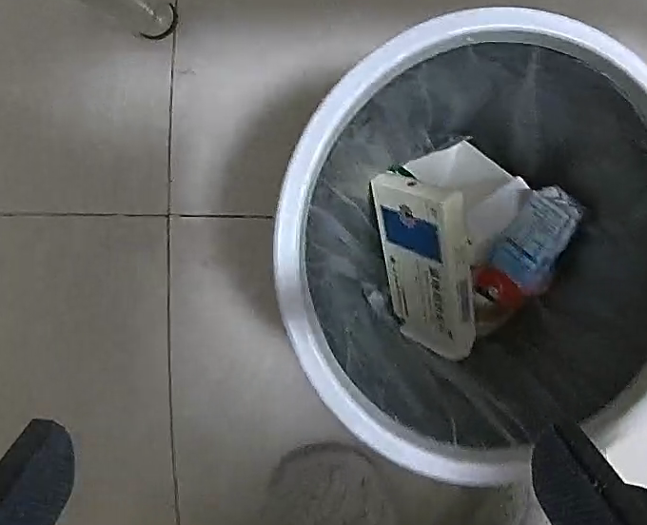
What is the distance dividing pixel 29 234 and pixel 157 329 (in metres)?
0.12

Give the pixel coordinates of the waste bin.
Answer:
(295, 220)

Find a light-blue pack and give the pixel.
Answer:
(537,230)

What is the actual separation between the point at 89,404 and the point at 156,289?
0.10m

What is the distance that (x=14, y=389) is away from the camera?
0.39 m

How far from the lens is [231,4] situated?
35.8 cm

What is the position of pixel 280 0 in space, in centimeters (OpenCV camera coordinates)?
(-2.8, -17.1, 35.7)

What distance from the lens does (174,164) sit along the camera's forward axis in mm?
374

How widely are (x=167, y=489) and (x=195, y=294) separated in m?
0.15

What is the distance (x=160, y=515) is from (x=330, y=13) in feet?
1.22

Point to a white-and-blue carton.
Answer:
(423, 266)

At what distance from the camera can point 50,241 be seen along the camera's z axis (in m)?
0.38

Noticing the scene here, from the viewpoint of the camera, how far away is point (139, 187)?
0.38 meters

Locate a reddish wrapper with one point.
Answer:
[496, 292]

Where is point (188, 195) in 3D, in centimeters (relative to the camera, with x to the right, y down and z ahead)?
(-8.8, -4.4, 37.6)

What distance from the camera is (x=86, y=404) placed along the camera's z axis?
15.31 inches

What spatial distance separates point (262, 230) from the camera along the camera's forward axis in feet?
1.23

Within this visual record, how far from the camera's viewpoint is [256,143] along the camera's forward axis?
37.0cm
